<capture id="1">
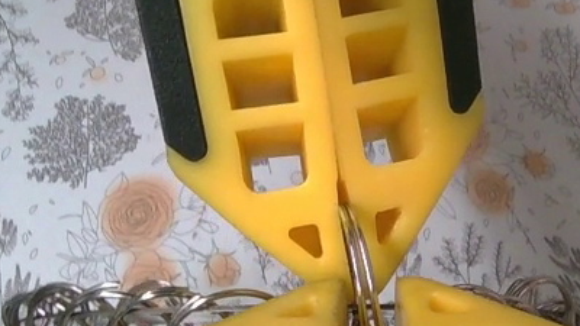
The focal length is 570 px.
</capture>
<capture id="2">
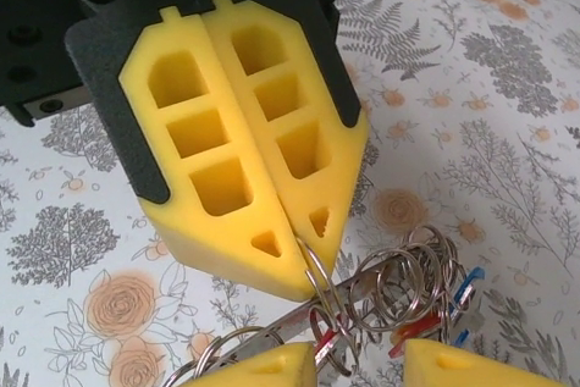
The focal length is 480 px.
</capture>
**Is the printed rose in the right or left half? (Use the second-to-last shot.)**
Left

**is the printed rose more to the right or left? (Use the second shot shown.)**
Left

